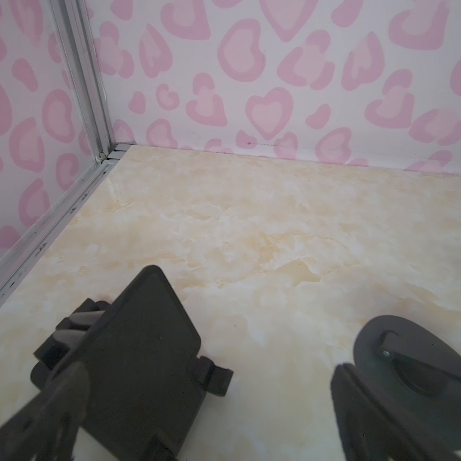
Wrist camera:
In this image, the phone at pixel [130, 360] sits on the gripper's left.
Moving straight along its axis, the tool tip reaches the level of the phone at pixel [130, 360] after 2.3 centimetres.
